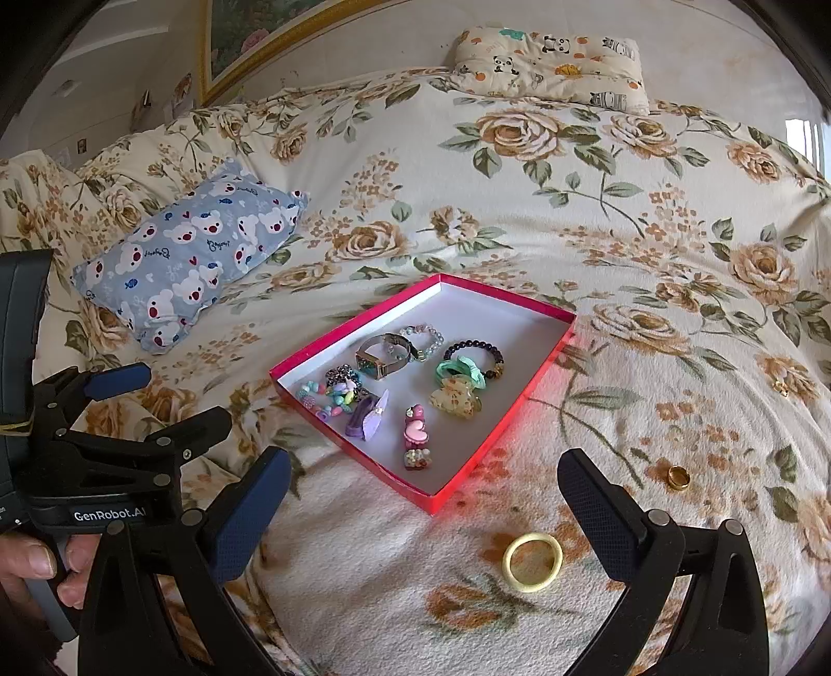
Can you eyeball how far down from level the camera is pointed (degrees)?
32°
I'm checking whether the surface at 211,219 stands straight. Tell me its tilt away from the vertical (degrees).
32°
